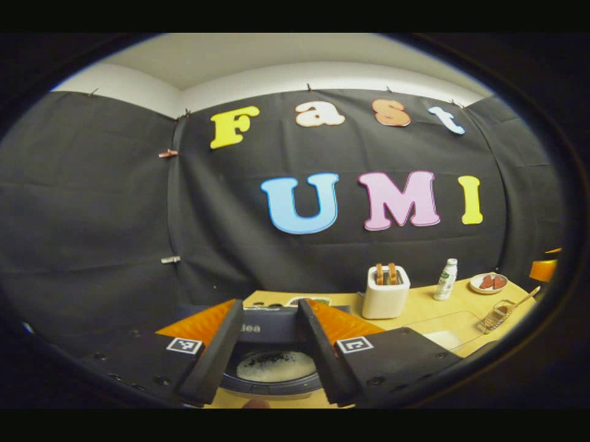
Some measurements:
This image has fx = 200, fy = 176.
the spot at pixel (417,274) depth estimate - 76.6cm
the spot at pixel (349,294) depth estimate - 76.7cm
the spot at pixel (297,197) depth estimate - 86.8cm
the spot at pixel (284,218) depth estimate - 88.2cm
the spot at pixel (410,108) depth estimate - 71.0cm
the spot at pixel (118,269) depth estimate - 59.8cm
